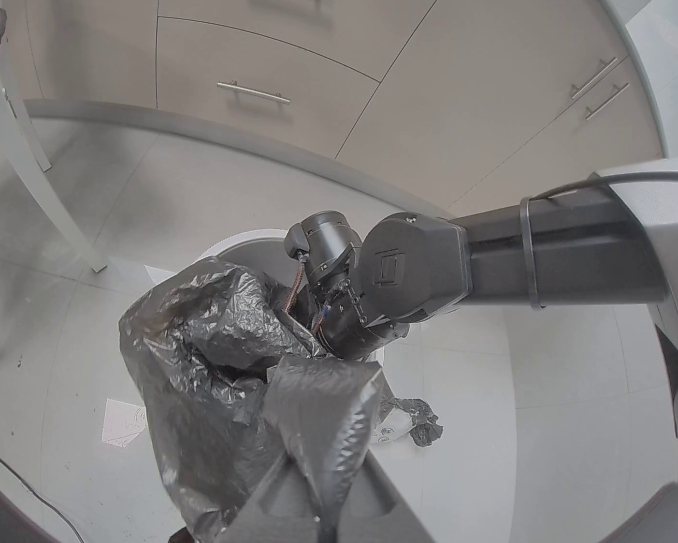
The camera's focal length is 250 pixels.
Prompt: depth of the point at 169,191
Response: Around 48.8 cm.

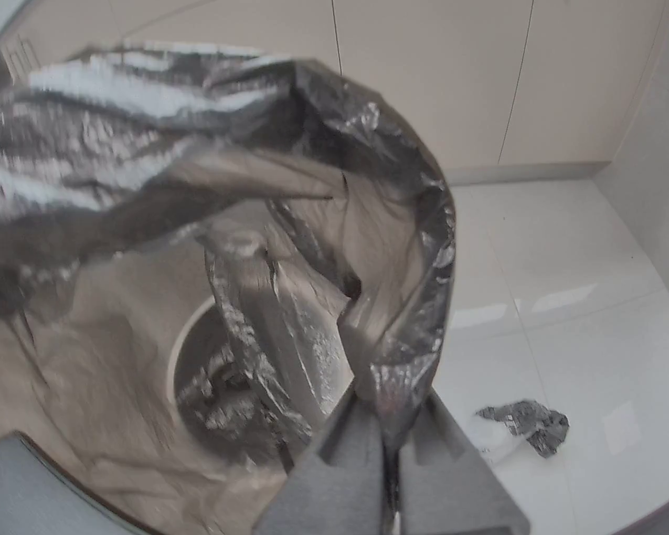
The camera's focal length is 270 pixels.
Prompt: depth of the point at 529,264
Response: Around 54.0 cm.

